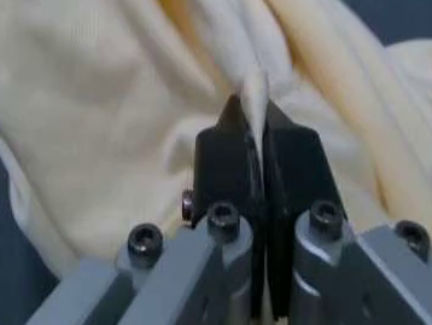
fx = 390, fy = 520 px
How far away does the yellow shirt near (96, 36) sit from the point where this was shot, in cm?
14.5 cm.

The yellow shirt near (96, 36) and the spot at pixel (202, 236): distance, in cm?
8.7 cm.

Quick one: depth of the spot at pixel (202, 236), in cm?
8.4 cm.

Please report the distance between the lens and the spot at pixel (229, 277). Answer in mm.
88 mm.

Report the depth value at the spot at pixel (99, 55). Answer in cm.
14.5 cm.

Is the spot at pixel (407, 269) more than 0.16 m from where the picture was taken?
No.

